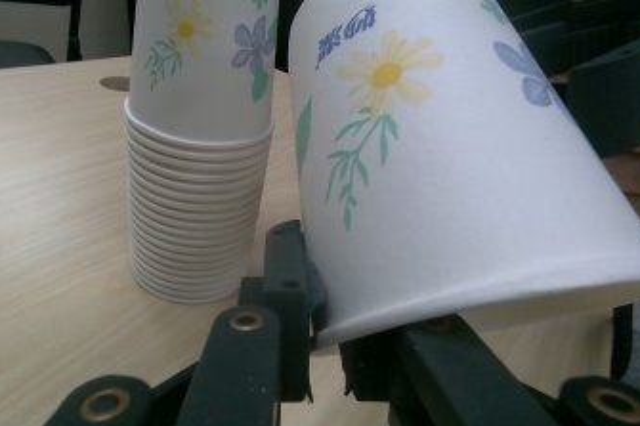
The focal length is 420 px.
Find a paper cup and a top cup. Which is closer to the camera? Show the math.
Paper cup: at (469, 216), depth ≈ 7.0 cm
Top cup: at (201, 62), depth ≈ 16.0 cm
Compare the depths: 7.0 < 16.0
Answer: paper cup
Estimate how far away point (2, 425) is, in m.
0.167
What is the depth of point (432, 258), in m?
0.071
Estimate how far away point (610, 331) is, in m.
0.284
